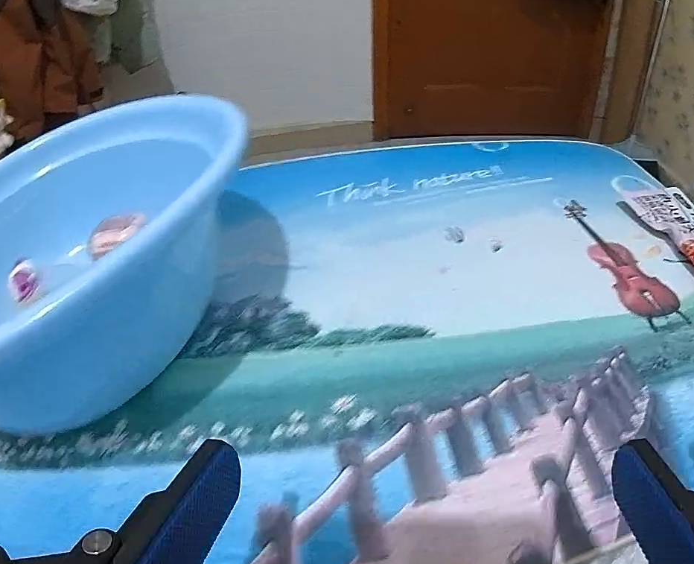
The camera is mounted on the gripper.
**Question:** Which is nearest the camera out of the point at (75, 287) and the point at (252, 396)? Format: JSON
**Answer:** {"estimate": "point at (75, 287)"}

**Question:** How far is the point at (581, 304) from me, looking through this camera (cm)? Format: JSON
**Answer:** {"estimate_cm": 24}

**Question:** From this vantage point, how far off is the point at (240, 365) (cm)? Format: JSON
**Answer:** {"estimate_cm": 23}

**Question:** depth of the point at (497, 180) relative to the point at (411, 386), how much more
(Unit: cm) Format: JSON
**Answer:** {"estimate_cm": 15}

